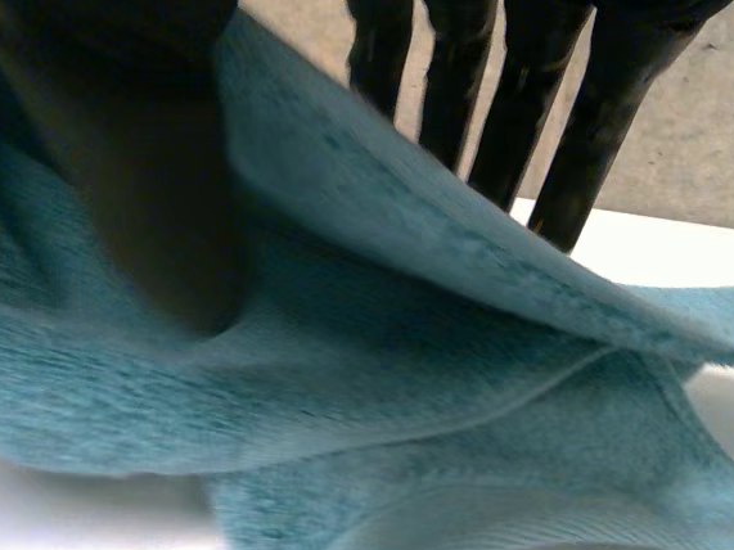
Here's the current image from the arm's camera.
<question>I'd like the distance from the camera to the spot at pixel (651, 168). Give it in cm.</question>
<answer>Roughly 52.9 cm from the viewpoint.</answer>
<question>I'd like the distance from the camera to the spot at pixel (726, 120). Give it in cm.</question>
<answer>Roughly 48.3 cm from the viewpoint.</answer>
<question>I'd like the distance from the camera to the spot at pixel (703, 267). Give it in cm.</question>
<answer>Roughly 40.9 cm from the viewpoint.</answer>
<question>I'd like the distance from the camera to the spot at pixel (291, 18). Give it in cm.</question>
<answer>Roughly 72.5 cm from the viewpoint.</answer>
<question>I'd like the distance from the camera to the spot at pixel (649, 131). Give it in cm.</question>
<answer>Roughly 52.0 cm from the viewpoint.</answer>
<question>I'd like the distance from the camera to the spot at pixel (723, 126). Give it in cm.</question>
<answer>Roughly 48.5 cm from the viewpoint.</answer>
